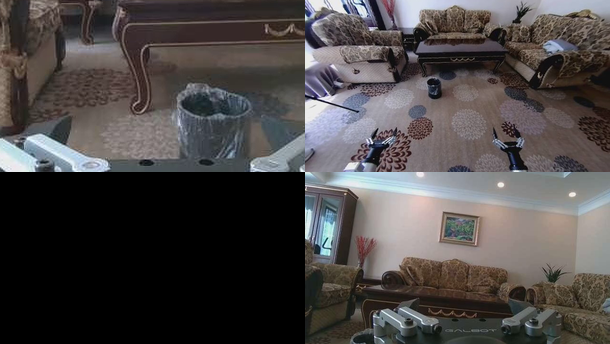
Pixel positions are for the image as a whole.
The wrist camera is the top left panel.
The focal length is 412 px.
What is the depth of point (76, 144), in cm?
153.3
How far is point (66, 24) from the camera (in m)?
3.677
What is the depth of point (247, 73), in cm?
229.2
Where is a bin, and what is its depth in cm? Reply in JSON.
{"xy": [211, 125], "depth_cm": 112.4}
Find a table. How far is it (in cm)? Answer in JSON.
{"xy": [301, 12], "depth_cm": 170.5}
